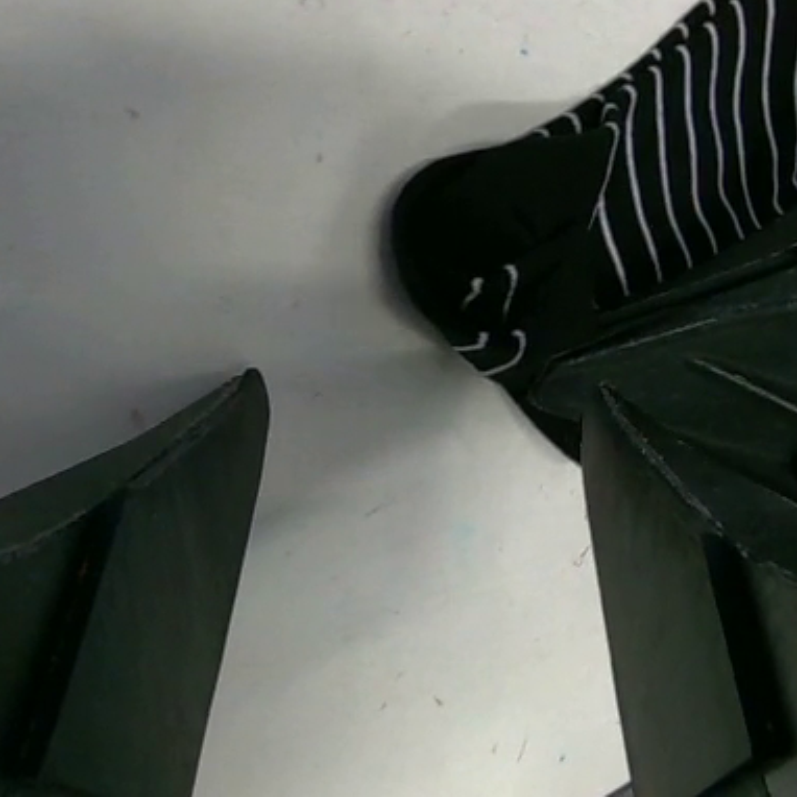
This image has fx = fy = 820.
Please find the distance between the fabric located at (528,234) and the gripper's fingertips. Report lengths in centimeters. Estimated at 4.6 cm.
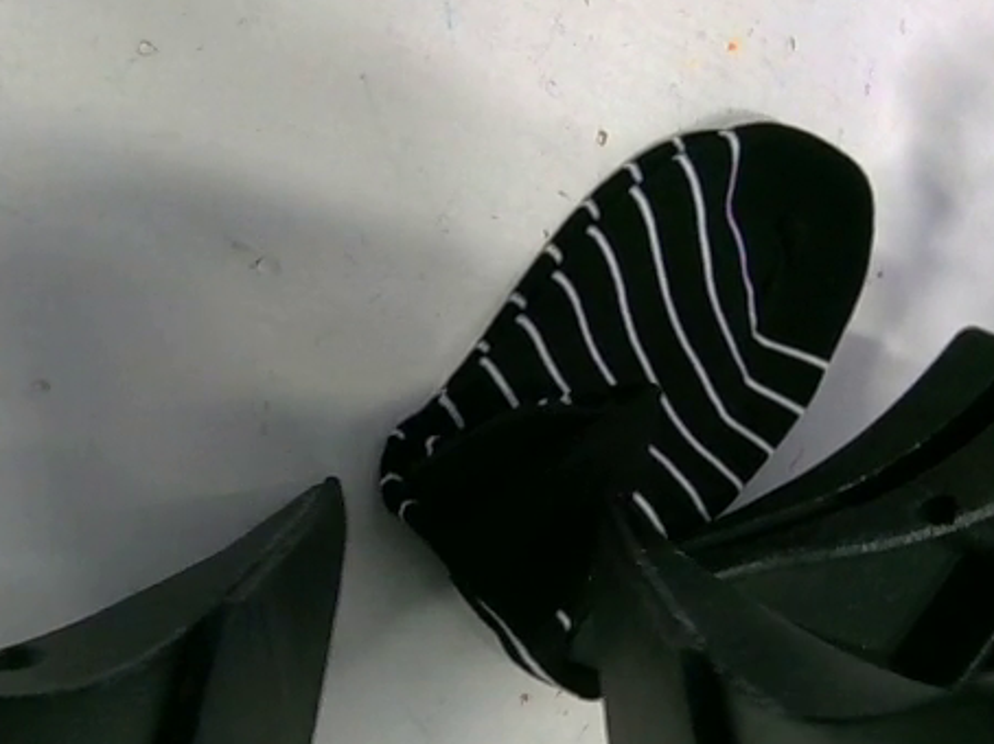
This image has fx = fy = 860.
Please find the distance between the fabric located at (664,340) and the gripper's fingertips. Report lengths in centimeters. Estimated at 6.7 cm.
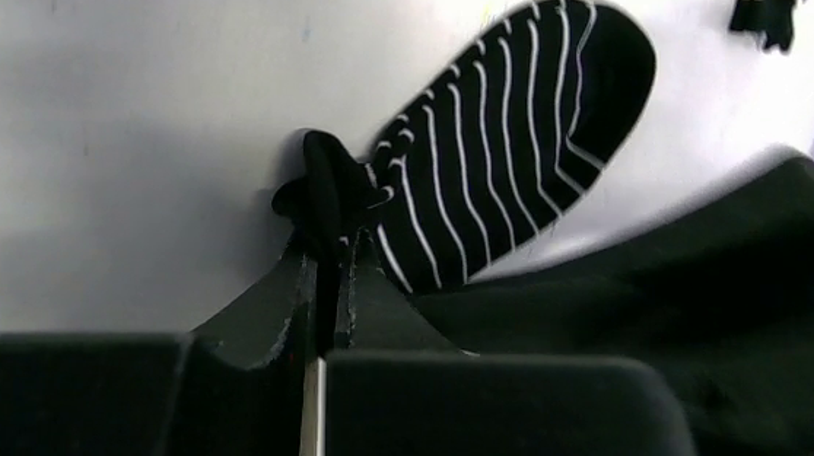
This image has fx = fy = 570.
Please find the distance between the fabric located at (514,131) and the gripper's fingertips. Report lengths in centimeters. Estimated at 8.0 cm.
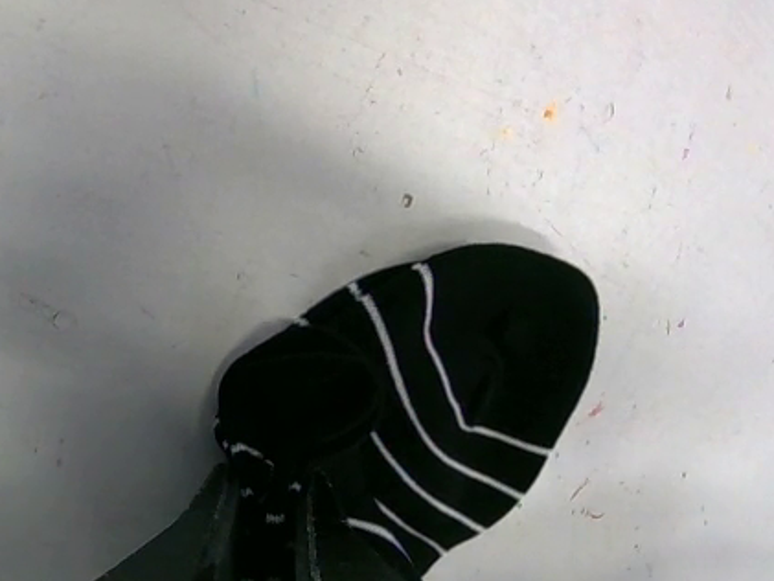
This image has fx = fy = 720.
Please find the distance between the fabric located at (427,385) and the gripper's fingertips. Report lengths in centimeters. Estimated at 4.3 cm.
